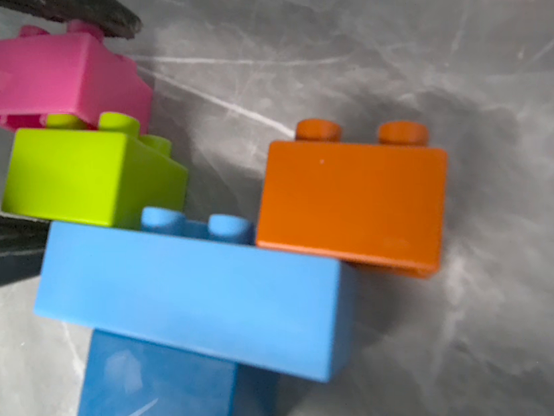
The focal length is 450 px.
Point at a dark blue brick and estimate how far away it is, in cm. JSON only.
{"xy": [159, 406], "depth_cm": 8.0}
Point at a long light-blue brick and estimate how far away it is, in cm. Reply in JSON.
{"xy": [195, 308], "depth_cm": 8.0}
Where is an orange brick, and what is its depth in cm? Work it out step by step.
Pixel: (352, 195)
Endpoints: (265, 177), (444, 204)
Apparent size = sqrt((444 - 265)^2 + (204 - 177)^2) = 181 px
True size ≈ 3.1 cm
Distance from the camera = focal length * true size / apparent size = 450 * 3.1 / 181 = 7.7 cm
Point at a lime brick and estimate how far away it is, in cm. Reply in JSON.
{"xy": [91, 176], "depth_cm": 9.4}
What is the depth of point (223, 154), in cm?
12.1
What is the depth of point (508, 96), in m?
0.10
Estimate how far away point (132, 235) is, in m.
0.09
